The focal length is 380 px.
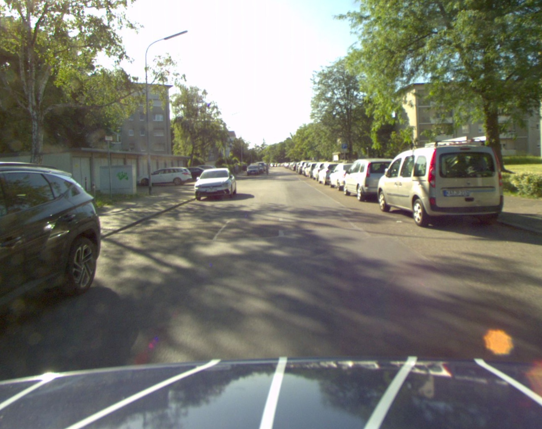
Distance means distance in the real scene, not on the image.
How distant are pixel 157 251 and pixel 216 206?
7.92 m

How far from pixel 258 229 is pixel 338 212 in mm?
3093

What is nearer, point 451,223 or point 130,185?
point 451,223

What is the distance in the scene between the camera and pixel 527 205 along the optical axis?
1061 centimetres

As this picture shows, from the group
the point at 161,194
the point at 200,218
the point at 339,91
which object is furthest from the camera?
the point at 339,91

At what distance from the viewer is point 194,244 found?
843 cm

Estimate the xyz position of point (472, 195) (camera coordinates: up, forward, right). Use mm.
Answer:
(413, 7820, 4197)

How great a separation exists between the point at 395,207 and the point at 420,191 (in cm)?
175

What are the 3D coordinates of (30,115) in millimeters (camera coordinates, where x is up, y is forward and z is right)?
(5965, 22826, -14370)

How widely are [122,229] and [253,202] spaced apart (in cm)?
653

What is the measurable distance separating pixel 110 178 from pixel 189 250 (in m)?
14.2

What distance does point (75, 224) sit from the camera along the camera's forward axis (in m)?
4.84

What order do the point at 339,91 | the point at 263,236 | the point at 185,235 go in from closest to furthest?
1. the point at 263,236
2. the point at 185,235
3. the point at 339,91

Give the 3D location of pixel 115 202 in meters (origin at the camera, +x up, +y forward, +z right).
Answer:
(0.60, 17.04, -6.76)

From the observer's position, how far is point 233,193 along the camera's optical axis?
61.9 feet

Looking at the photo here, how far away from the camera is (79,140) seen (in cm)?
4491

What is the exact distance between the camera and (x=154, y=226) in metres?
11.2

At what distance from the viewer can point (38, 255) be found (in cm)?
414

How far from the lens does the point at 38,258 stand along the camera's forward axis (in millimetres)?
4163

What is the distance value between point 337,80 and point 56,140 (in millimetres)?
40903

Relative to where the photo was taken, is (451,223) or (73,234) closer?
(73,234)

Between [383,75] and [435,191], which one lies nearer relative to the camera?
[435,191]

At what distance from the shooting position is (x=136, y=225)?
1127cm
